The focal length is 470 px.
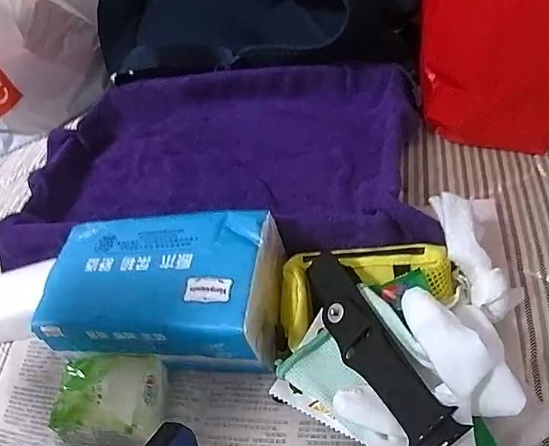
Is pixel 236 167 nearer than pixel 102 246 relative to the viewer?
No

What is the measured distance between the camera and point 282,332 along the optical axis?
26.9 cm

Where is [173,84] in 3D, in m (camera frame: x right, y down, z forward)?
(-0.114, -0.148, 0.482)

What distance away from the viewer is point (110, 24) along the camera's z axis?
527 millimetres

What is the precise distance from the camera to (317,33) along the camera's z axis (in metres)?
0.449

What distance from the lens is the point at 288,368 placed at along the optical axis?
23.8 cm

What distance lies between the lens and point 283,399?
0.254 metres

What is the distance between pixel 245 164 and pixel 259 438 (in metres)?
0.233

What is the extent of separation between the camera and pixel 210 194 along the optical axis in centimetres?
38.8

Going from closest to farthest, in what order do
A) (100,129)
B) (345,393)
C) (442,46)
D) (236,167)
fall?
(345,393) → (442,46) → (236,167) → (100,129)

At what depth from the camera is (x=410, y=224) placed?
288mm

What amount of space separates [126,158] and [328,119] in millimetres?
206

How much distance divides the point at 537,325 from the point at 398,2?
33.9 centimetres

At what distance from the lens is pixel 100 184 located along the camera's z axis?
44.3 cm

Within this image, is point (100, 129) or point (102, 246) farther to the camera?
point (100, 129)

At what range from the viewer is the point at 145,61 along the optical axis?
47.5 centimetres

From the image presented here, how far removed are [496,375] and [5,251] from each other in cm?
41.0

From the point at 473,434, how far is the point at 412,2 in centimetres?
40.4

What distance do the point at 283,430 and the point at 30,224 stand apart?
0.925ft

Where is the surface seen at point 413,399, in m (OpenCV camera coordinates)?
(0.063, 0.082, 0.201)

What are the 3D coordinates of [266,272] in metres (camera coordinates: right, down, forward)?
(-0.005, 0.028, 0.272)

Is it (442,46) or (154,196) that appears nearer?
(442,46)

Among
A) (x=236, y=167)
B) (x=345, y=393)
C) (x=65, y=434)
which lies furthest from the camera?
(x=236, y=167)
